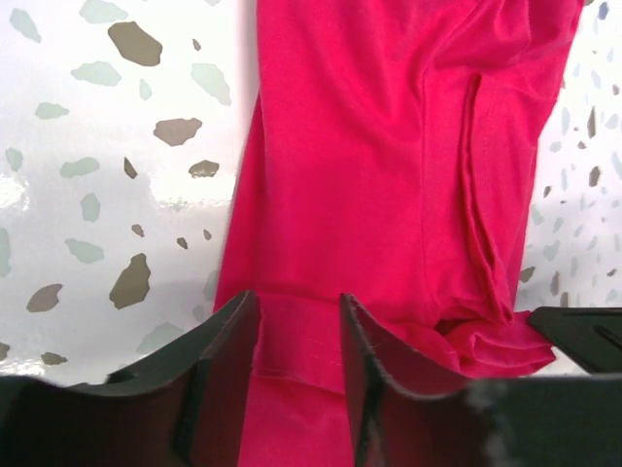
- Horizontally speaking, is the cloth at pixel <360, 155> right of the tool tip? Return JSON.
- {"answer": true}
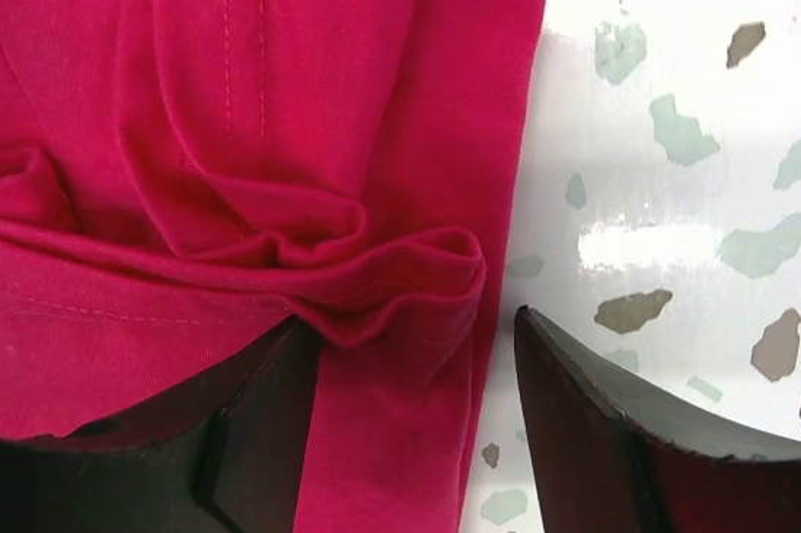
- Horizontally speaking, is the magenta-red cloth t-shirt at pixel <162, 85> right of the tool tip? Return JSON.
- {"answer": false}
